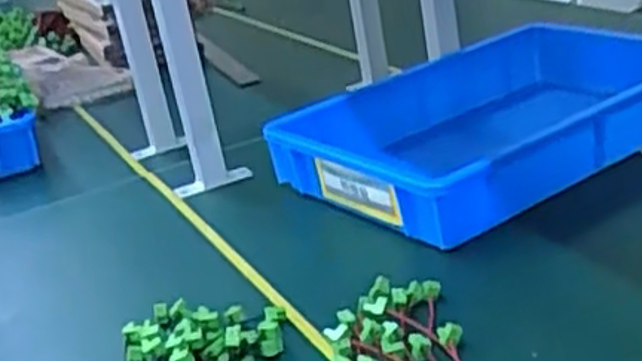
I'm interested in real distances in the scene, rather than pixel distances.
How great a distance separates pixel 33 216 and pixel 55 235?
0.184ft

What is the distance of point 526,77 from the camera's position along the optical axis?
3.766 feet

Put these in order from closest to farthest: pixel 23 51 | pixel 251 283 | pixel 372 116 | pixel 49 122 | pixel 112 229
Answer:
pixel 251 283 < pixel 112 229 < pixel 372 116 < pixel 49 122 < pixel 23 51

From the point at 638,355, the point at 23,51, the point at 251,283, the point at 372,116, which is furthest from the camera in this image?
the point at 23,51

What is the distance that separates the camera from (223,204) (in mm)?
1023

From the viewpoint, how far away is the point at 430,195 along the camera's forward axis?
80.0 centimetres

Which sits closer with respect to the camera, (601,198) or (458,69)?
(601,198)

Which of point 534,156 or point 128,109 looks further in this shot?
point 128,109

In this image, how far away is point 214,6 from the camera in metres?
1.81

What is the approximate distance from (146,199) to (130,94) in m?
0.34

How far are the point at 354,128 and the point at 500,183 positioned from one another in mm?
256

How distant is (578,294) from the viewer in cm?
75.1

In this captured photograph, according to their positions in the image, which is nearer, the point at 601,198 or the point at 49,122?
the point at 601,198

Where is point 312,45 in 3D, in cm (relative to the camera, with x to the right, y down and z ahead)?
(-1.3, -21.5, 152.0)

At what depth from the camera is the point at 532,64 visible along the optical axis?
1.14 meters

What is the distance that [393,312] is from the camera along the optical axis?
73.4 centimetres

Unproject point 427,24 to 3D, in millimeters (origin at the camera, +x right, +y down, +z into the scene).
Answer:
(203, -298, 1816)

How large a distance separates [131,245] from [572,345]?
448mm

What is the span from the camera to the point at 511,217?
869mm

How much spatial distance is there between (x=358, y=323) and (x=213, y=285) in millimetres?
135

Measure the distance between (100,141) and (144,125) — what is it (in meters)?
0.08

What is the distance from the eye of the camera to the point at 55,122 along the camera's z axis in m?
1.34

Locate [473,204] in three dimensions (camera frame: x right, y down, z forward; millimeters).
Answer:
(131, 20, 815)
